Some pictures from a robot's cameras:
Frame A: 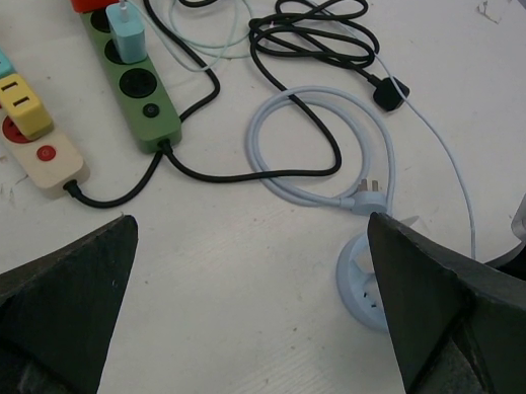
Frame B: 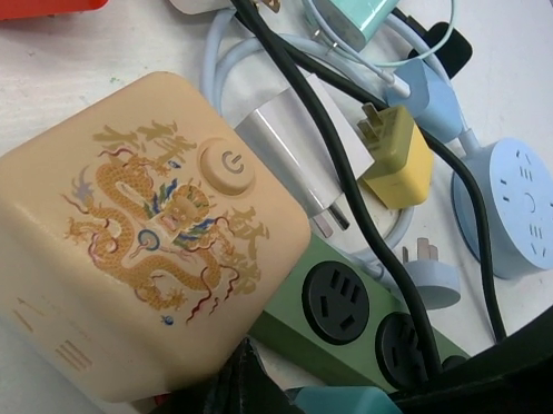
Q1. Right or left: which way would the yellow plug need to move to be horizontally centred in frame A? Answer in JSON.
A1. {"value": "right"}

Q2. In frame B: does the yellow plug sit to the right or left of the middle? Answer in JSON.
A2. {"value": "right"}

